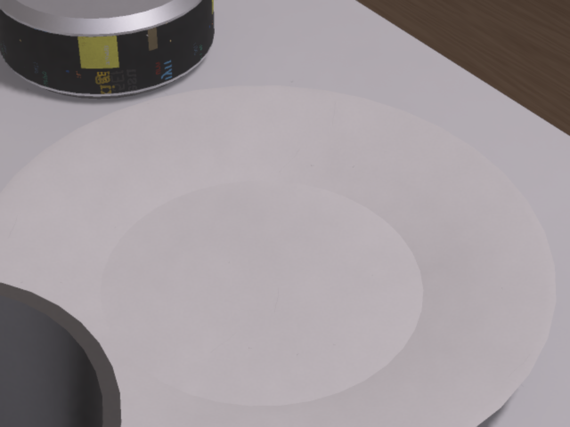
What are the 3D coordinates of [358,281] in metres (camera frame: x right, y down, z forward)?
(0.023, 0.021, 0.371)

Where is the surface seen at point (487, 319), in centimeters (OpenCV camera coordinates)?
(5.9, 3.1, 34.7)

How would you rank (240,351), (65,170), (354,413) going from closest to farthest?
(354,413), (240,351), (65,170)

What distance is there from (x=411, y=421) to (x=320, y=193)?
0.356 feet

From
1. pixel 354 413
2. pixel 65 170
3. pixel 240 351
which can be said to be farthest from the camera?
pixel 65 170

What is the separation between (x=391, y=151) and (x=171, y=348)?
10.9 centimetres

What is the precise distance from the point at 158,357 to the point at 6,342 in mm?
123

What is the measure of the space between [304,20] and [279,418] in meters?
0.218

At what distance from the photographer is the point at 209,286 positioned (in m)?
0.368

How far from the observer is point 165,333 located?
1.157 ft

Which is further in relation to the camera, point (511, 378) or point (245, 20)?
point (245, 20)

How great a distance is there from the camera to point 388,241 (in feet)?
1.263

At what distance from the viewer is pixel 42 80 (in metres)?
0.445

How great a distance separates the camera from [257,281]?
370mm

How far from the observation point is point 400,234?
38.7cm

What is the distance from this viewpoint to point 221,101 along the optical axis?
0.422 m

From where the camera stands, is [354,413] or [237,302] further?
[237,302]

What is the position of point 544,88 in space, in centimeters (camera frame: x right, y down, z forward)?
(43.0, -20.7, 197.4)

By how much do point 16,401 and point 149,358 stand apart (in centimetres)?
11.3

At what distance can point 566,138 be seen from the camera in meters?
0.435

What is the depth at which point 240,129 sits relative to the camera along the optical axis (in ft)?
1.366

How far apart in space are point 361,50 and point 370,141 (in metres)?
0.078

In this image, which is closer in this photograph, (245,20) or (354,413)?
(354,413)
